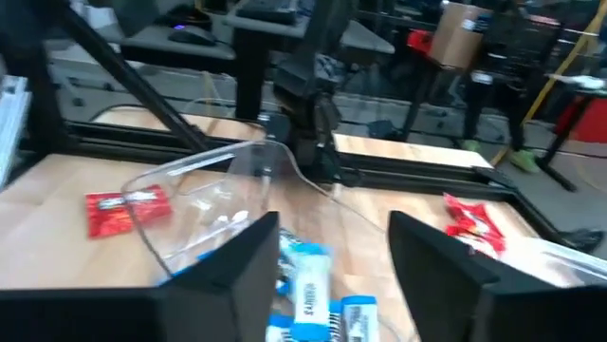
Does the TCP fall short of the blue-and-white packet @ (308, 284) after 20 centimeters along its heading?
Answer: Nope
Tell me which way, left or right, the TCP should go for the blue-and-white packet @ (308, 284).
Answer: Left
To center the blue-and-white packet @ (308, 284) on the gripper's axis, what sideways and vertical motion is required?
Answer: 1.2 centimeters left / 15.2 centimeters down
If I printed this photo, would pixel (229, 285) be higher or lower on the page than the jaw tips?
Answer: Lower
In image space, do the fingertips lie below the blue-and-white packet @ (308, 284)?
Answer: Nope
